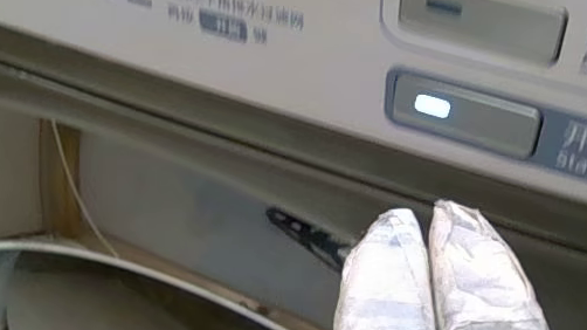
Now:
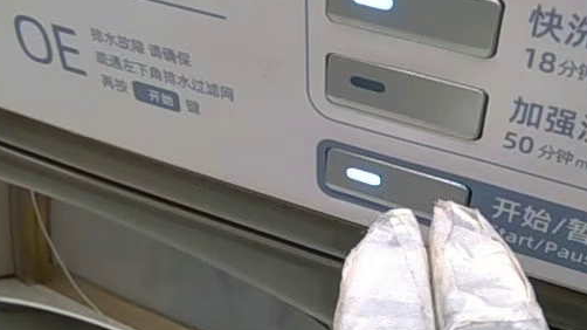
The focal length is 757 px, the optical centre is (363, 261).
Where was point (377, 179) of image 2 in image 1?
[446, 107]
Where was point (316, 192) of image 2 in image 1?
[382, 123]
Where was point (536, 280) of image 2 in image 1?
out of view
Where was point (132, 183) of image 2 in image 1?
[193, 118]
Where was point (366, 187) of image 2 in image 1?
[434, 118]
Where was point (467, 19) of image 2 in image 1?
out of view
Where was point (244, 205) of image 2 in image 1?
[308, 138]
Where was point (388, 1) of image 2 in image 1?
out of view
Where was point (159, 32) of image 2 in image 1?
out of view
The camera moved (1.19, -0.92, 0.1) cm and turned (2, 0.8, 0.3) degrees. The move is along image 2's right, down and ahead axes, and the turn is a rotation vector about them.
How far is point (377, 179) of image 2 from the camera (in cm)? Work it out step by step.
In image 1: (446, 107)
Lens distortion: small
With the camera's turn undone = (446, 107) rotated by (-2, -0.8, -0.3) degrees = (434, 134)
Shift in x = 434 - 377 = 57 px
Pixels from centre = 434 - 363 = 71 px
Depth = (focal length · move right - pixels from centre · move ahead) / shift = (757 · 1.19 - 71 · 0.1) / 57 = (900.83 - 7.1) / 57 = 893.73 / 57 = 15.7 cm
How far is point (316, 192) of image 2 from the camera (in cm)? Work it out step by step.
In image 1: (382, 123)
Lens distortion: small
With the camera's turn undone = (382, 123) rotated by (-2, -0.8, -0.3) degrees = (371, 150)
Shift in x = 371 - 316 = 55 px
Pixels from centre = 371 - 363 = 8 px
Depth = (focal length · move right - pixels from centre · move ahead) / shift = (757 · 1.19 - 8 · 0.1) / 55 = (900.83 - 0.8) / 55 = 900.03 / 55 = 16.4 cm
